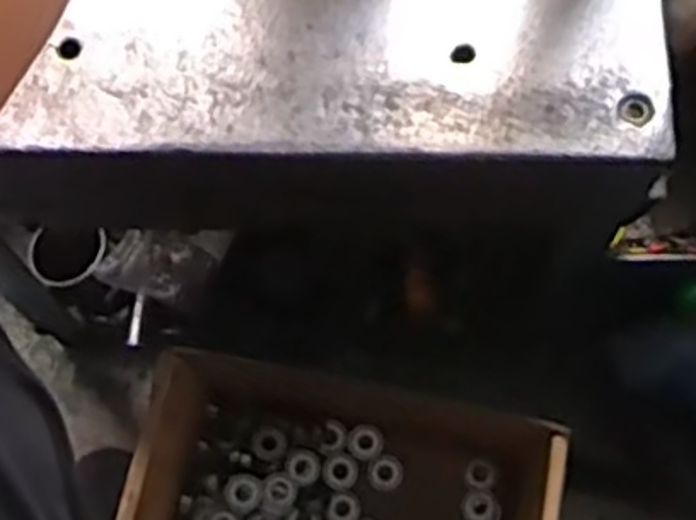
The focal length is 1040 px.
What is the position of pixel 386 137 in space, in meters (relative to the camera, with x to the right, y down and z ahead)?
(0.022, -0.068, 0.574)

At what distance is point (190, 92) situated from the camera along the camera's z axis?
58.0 centimetres

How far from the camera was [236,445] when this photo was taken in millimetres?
896

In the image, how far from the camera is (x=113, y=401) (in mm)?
962

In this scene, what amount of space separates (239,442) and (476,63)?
44.0 centimetres

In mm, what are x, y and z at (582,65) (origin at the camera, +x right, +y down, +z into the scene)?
(135, -112, 590)

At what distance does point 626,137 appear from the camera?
1.886ft

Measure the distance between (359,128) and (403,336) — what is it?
14.38 inches

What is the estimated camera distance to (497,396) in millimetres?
908

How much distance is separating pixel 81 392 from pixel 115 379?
32 mm

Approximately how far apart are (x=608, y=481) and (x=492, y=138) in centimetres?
45.2

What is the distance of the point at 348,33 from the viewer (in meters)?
0.593

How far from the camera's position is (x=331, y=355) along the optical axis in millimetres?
916

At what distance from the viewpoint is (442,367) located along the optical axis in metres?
0.914

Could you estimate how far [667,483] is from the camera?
916mm

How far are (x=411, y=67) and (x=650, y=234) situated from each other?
253 millimetres

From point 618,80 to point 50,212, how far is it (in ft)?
1.179

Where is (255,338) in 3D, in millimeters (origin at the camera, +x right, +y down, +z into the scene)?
(-79, 67, 905)

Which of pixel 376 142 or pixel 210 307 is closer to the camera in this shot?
pixel 376 142

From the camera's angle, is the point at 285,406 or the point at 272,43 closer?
the point at 272,43
